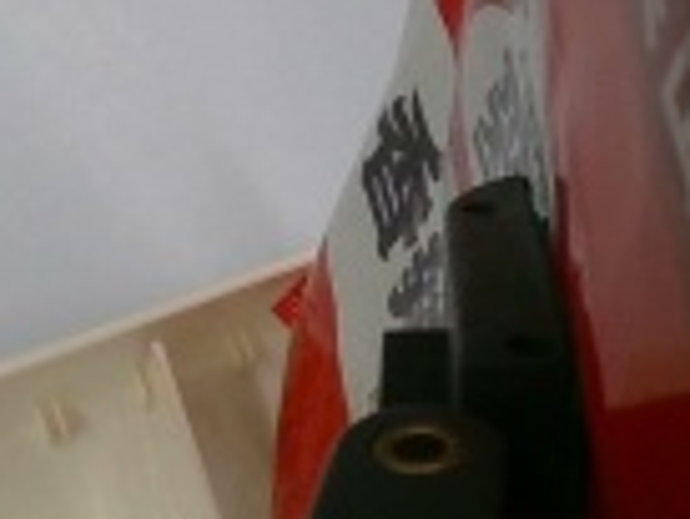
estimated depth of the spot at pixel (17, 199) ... 31.4 centimetres
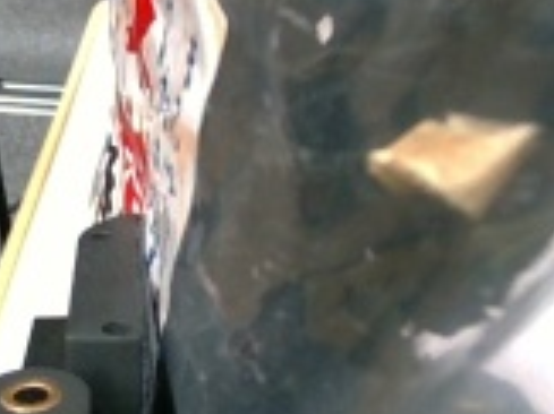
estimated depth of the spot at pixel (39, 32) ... 149.6 centimetres
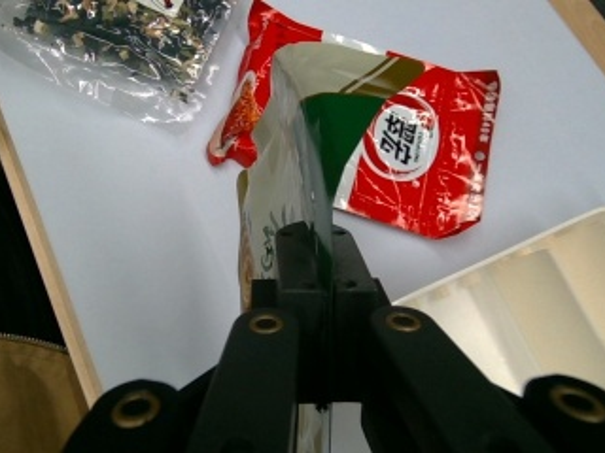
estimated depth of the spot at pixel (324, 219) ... 8.7 centimetres
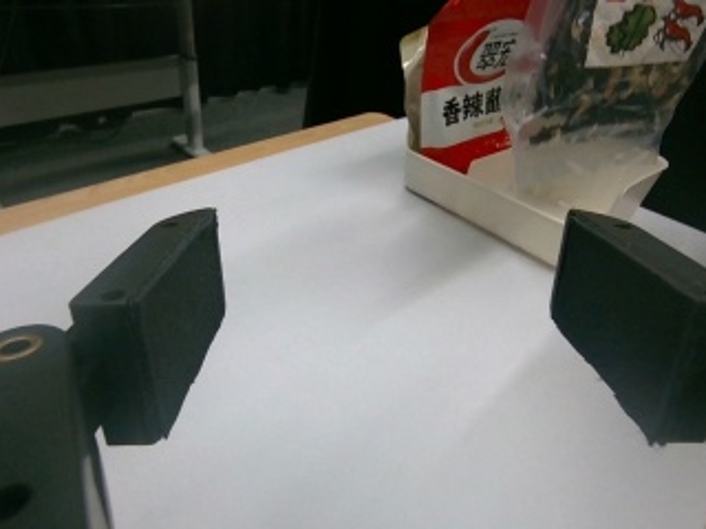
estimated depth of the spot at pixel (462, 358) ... 34.3 centimetres
